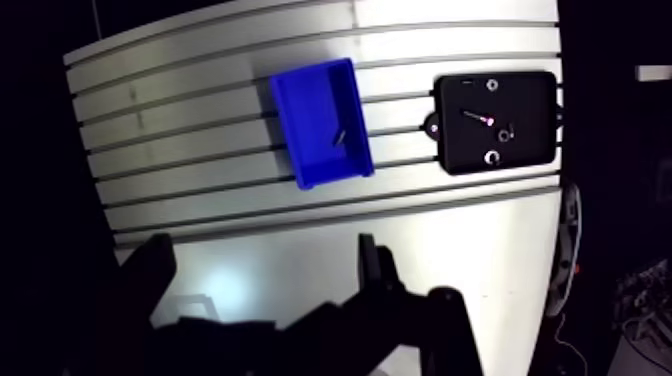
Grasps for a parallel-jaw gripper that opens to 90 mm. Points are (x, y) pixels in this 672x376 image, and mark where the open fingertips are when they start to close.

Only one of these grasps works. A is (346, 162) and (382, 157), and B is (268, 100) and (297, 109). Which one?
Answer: B

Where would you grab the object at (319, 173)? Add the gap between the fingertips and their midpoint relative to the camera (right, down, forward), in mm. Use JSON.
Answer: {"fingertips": [[341, 118], [371, 105]], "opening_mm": 44, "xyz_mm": [32, -114, 497]}

